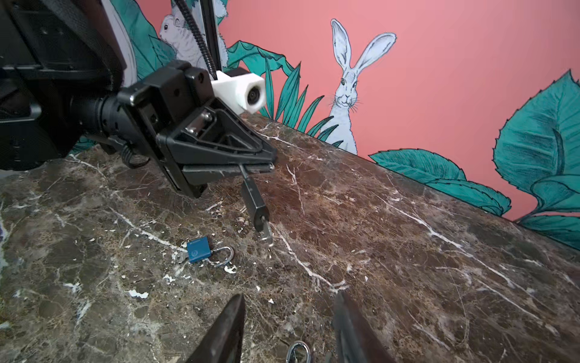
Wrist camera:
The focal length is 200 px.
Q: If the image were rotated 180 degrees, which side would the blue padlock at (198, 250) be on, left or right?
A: right
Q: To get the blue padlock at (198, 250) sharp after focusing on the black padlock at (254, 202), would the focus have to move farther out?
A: yes
